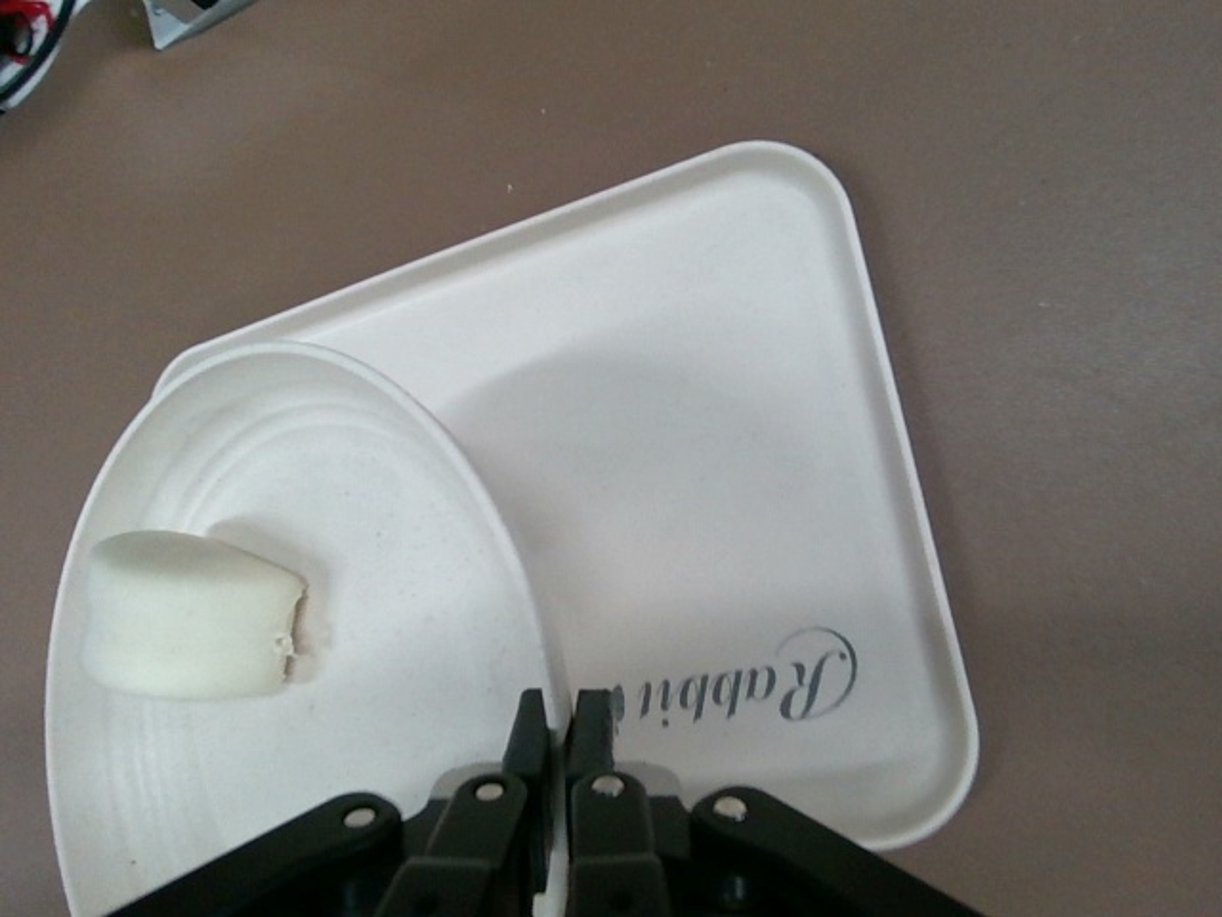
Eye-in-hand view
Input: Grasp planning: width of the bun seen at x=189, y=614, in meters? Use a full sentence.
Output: In reality, the bun seen at x=189, y=614 is 0.051 meters wide.
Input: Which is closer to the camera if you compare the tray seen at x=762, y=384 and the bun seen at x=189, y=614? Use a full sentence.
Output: Of the tray seen at x=762, y=384 and the bun seen at x=189, y=614, the camera is closer to the bun.
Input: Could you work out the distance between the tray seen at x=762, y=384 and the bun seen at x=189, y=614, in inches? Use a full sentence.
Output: The 3D distance between the tray seen at x=762, y=384 and the bun seen at x=189, y=614 comes to 6.9 inches.
